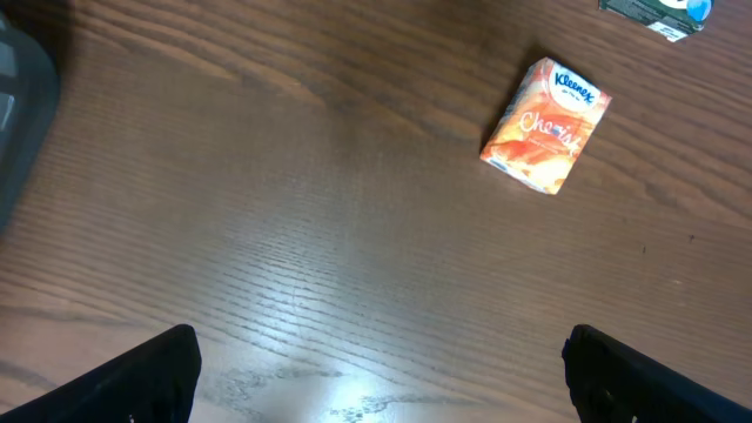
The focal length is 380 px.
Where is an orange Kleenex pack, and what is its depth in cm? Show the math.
Pixel: (557, 107)
Edge pixels: (517, 177), (576, 75)
Span in the image = √((576 − 517)² + (177 − 75)²) = 118 px
True span ≈ 7.3 cm
Distance = focal length × true span ÷ span in the image = 380 × 7.3 ÷ 118 = 23.5 cm
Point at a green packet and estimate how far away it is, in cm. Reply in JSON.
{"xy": [675, 18], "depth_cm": 24.7}
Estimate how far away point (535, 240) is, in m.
0.281
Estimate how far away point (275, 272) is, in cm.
26.7
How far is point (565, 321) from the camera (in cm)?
28.9
